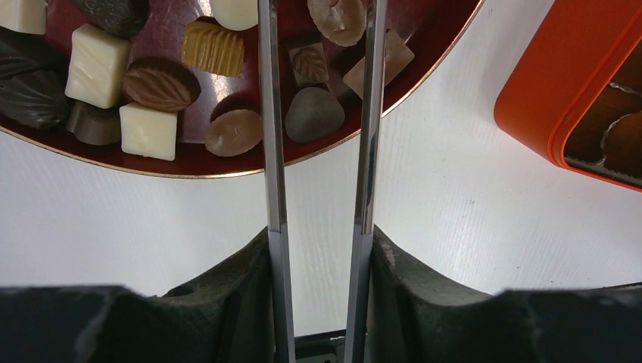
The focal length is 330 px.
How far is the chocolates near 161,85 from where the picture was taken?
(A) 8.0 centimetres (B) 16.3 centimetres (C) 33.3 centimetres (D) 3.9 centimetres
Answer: B
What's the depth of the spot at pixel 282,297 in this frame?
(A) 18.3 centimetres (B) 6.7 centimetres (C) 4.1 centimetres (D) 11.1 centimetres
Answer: D
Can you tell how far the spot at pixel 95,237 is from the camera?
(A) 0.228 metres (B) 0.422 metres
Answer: A
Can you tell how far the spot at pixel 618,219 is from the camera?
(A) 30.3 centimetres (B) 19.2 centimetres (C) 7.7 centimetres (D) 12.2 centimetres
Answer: A
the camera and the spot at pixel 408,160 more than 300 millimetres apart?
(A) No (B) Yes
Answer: A
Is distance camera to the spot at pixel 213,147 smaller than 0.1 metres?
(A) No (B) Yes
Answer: A
